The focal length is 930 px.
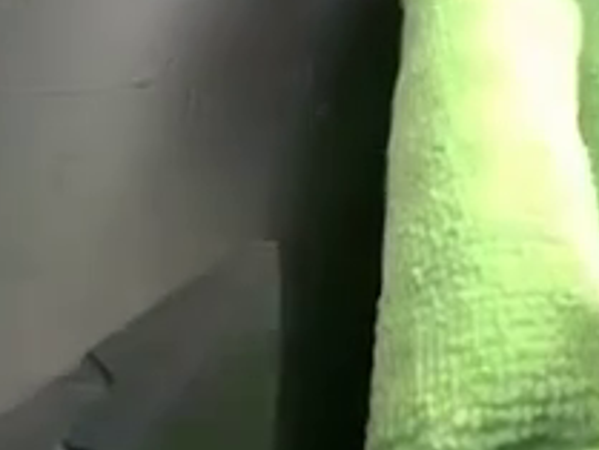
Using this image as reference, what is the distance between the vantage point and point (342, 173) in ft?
0.530

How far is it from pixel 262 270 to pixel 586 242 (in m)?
0.055

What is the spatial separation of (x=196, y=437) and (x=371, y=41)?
0.125 metres

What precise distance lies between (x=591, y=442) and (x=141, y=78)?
88 mm

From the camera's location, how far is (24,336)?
0.122 meters

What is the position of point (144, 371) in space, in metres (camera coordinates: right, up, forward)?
(-0.012, -0.011, 0.074)

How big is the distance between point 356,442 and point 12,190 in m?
0.060

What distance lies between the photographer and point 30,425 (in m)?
0.066

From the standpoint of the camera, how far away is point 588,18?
21.6 centimetres

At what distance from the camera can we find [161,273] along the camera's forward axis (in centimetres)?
13.5

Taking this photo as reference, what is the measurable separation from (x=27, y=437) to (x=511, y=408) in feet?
0.231

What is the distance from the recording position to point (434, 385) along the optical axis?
122 millimetres

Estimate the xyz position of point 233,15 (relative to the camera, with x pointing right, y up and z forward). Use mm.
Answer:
(-12, 39, 171)

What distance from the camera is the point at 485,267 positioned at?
0.127 metres

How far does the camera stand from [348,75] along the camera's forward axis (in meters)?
0.177

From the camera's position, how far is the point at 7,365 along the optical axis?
119 mm

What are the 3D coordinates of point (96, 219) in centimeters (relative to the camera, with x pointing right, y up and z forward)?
(-2.9, 0.1, 13.6)
